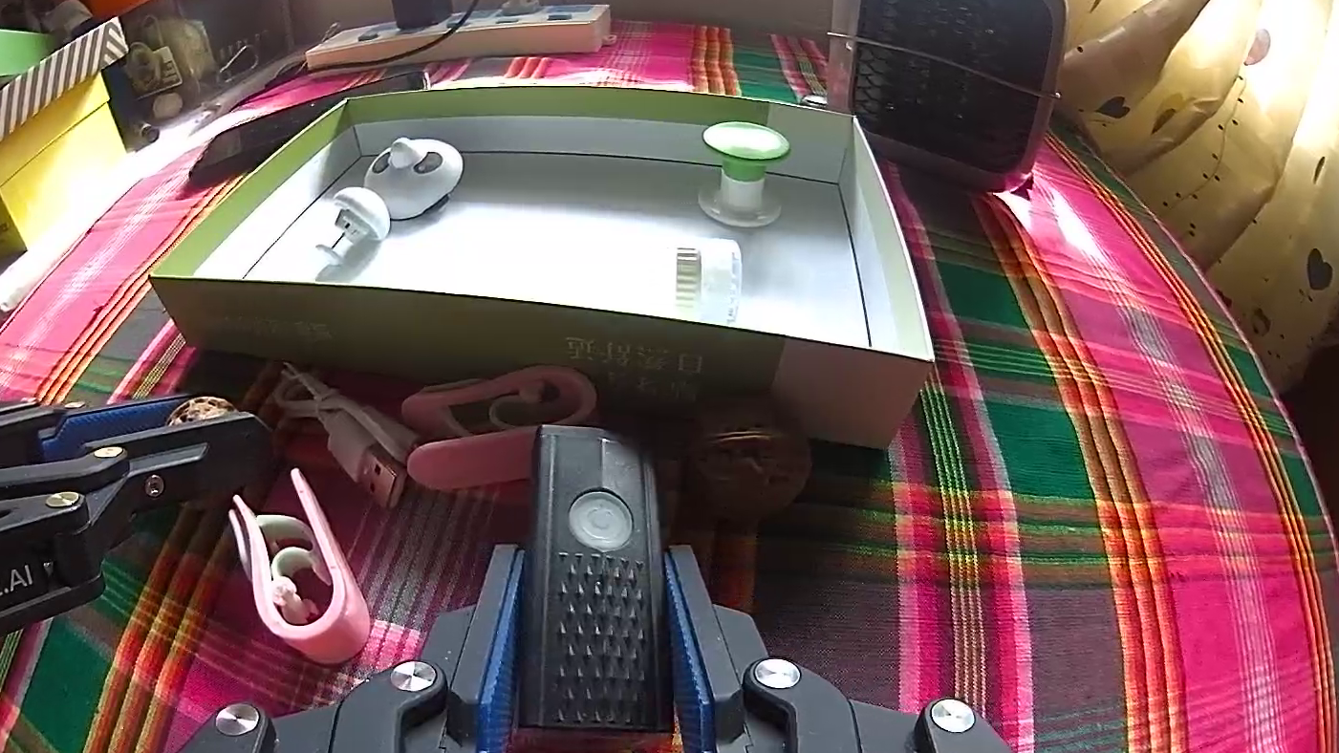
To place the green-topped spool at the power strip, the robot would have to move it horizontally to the left in the image.
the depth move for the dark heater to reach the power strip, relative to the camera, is farther
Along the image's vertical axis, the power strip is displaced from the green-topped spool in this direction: up.
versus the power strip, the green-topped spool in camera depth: closer
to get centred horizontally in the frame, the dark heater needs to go left.
